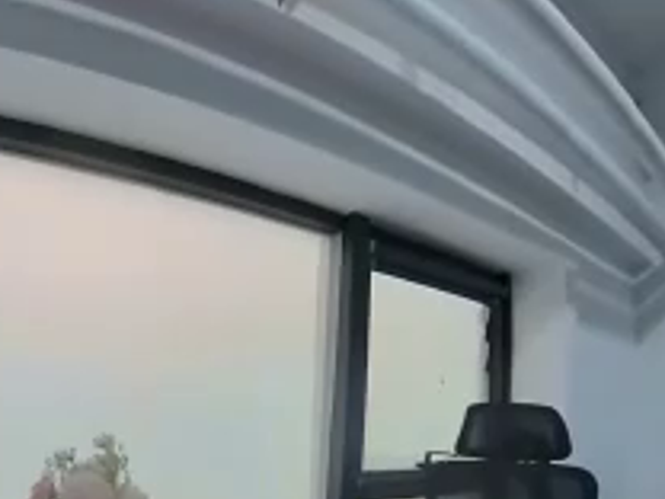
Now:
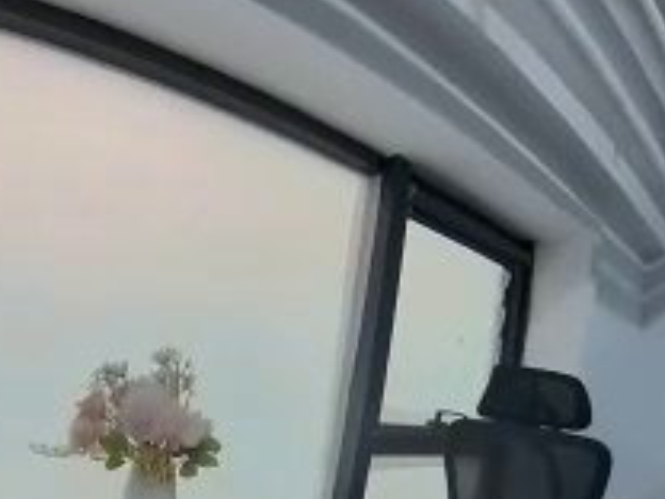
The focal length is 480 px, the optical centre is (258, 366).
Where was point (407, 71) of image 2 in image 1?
[346, 136]
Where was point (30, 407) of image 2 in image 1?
[20, 483]
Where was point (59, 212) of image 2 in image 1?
[34, 304]
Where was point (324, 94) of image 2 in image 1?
[271, 167]
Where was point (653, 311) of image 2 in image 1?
[646, 324]
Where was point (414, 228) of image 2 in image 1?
[380, 279]
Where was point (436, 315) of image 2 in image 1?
[410, 360]
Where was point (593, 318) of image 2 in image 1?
[577, 341]
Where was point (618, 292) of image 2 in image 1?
[606, 311]
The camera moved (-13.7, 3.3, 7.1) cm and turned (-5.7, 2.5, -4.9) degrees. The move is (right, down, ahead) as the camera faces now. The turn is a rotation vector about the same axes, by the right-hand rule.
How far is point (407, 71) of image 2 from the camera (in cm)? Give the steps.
Match in image 1: (346, 136)
Lens distortion: too large to triangulate
Depth ≈ 109.0 cm
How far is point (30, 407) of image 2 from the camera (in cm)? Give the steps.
Match in image 1: (20, 483)
Lens distortion: too large to triangulate
Depth ≈ 101.8 cm
